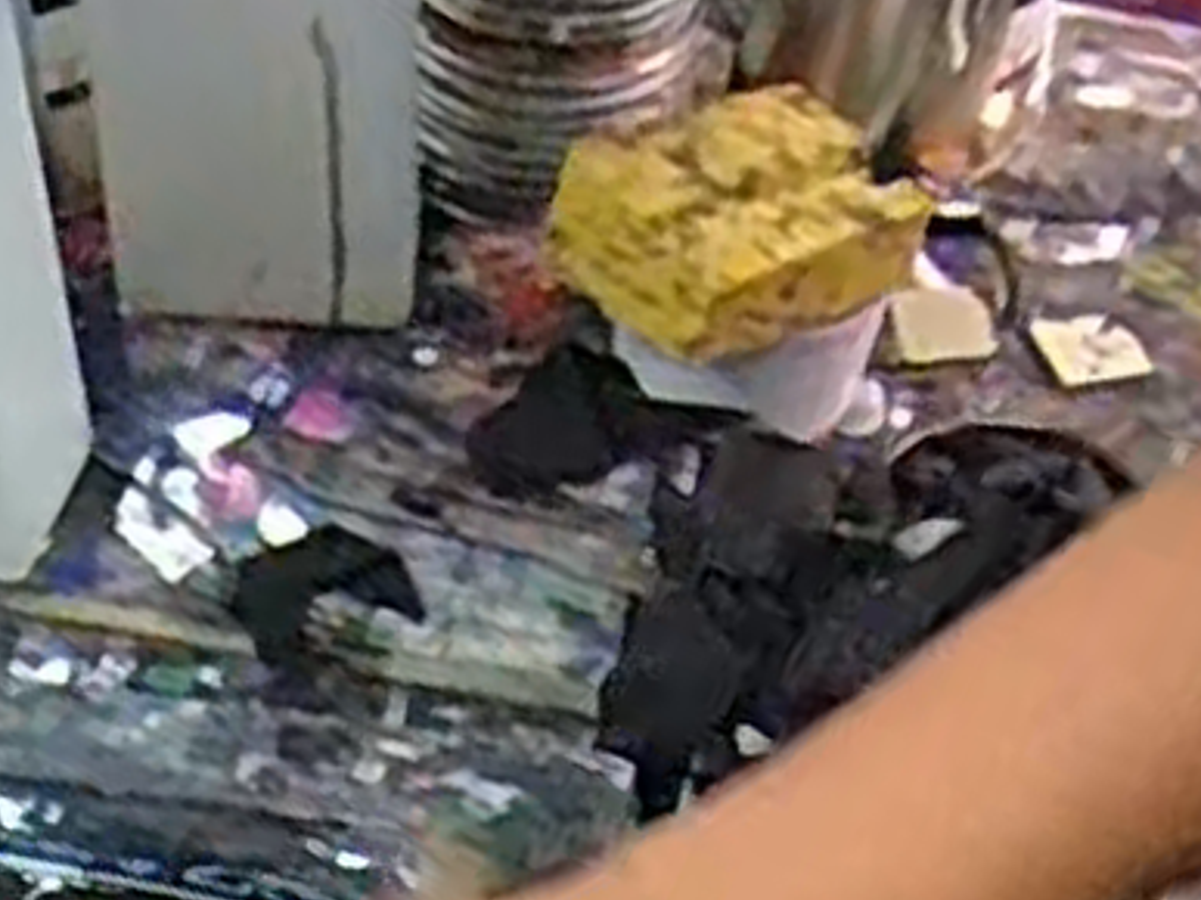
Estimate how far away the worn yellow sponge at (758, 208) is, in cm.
61.7
